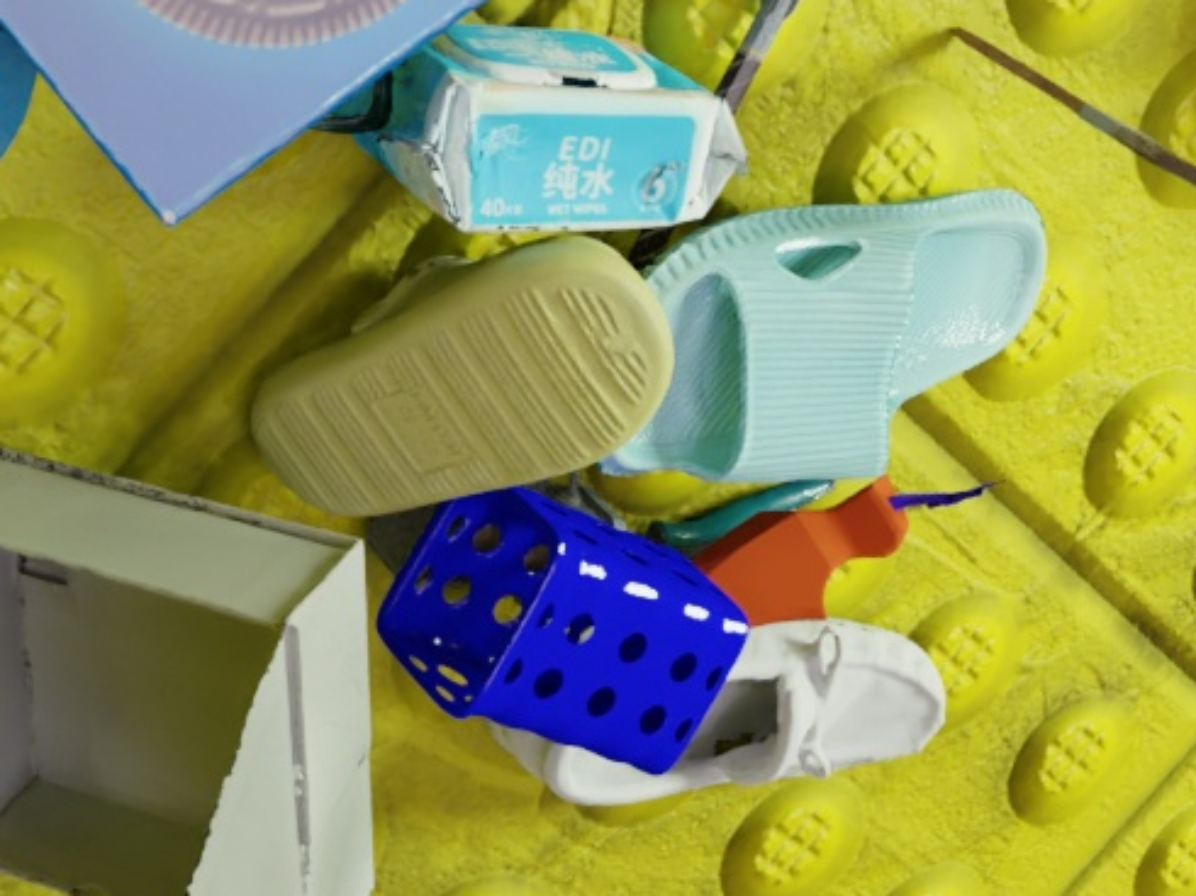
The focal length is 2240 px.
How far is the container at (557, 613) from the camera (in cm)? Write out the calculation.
Edge pixels: (367, 538), (723, 688)
True size ≈ 15.7 cm
Size in pixels = √((723 - 367)² + (688 - 538)²) = 386 px
Distance = focal length · true size / size in pixels = 2240 · 15.7 / 386 = 91.1 cm
